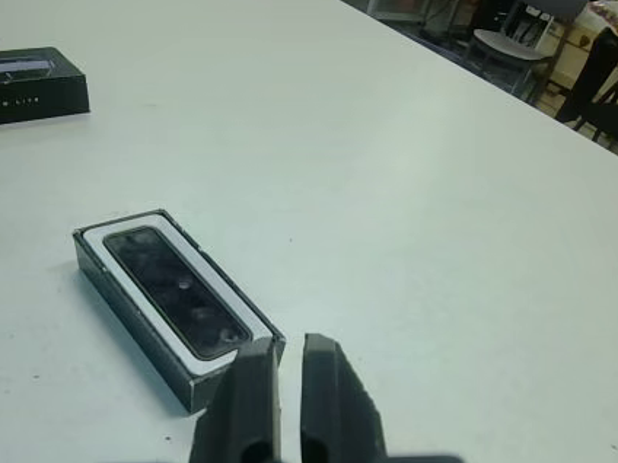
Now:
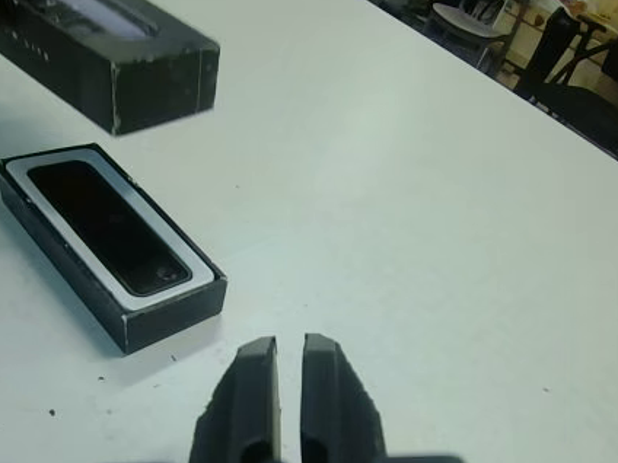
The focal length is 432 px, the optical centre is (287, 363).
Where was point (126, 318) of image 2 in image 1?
[193, 383]
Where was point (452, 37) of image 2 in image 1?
[493, 61]
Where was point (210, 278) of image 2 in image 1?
[270, 340]
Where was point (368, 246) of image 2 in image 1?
[420, 296]
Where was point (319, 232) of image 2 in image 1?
[372, 282]
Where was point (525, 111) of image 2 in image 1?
[577, 143]
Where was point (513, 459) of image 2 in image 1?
out of view
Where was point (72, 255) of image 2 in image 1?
[143, 321]
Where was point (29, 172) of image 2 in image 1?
[104, 240]
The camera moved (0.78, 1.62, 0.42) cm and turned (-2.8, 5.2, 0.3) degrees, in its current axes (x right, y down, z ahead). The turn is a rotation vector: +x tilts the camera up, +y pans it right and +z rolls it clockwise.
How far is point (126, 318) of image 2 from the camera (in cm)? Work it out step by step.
In image 1: (193, 383)
Lens distortion: small
Corrected for the turn = (193, 383) rotated by (2.8, -5.2, -0.3) degrees = (151, 363)
Parallax in y = 363 − 318 = 45 px
Pixels from centre = 363 − 363 = 0 px
Depth = (focal length × move down − pixels from centre × move ahead) / parallax = (432 × 1.62 − 0 × 0.42) / 45 = (699.84 − 0) / 45 = 699.84 / 45 = 15.6 cm
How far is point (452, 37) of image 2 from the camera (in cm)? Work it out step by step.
In image 1: (493, 61)
Lens distortion: small
Corrected for the turn = (493, 61) rotated by (2.8, -5.2, -0.3) degrees = (451, 40)
Parallax in y = 40 − 37 = 3 px, too small to triangulate
Depth ≈ 227.4 cm
